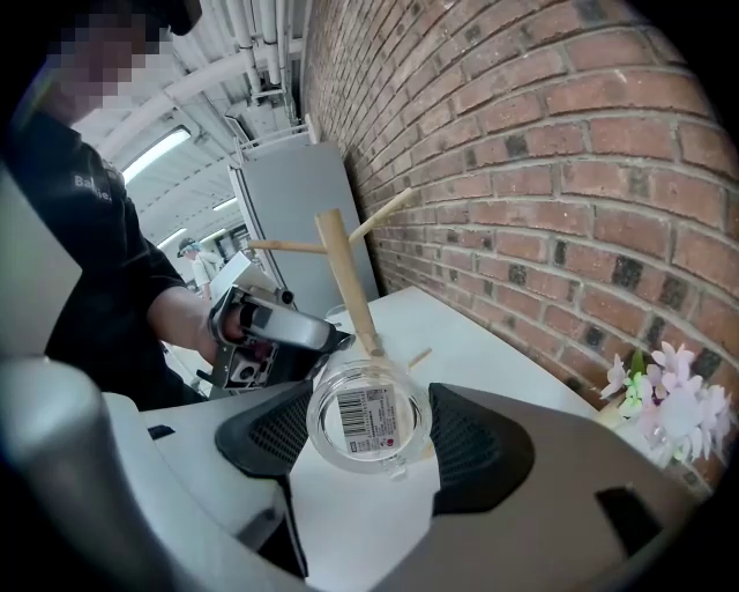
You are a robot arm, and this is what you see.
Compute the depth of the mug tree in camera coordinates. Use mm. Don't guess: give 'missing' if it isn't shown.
153

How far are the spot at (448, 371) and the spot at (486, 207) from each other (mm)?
355

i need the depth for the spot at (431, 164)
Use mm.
372

